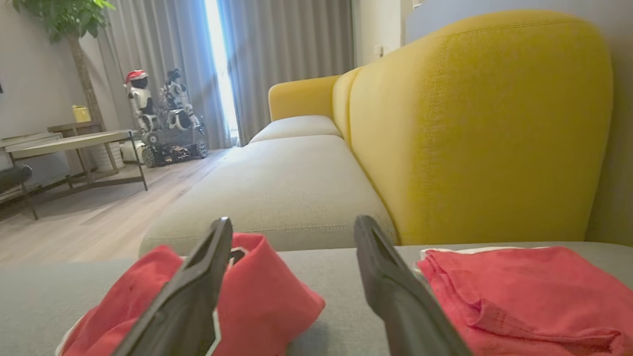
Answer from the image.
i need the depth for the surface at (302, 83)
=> 289.9 centimeters
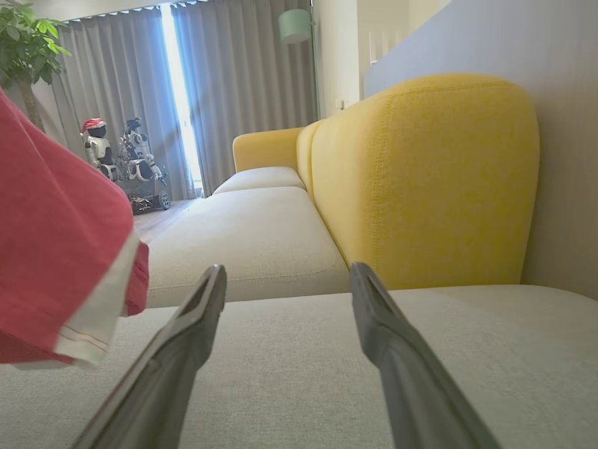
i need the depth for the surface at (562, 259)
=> 52.4 centimeters
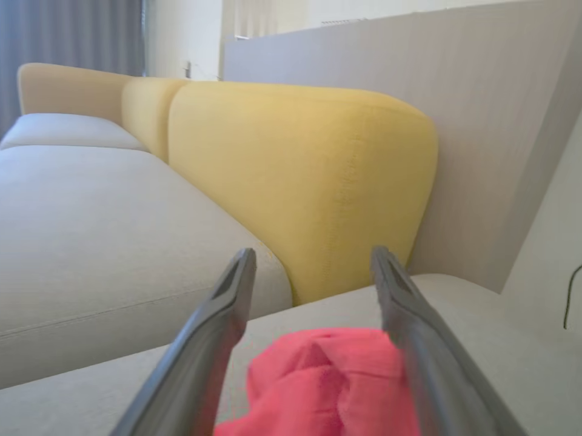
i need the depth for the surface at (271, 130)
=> 68.2 centimeters
